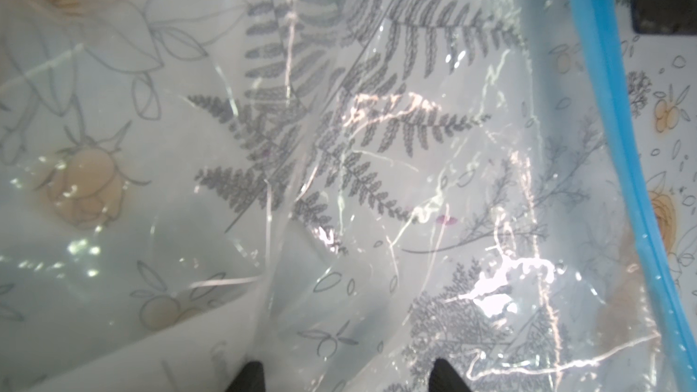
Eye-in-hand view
What's the along-axis gap between the gripper tips and the blue zip strip in centimetres?
4.8
Is the target, the blue zip strip, left or right of where the fingers are?
right
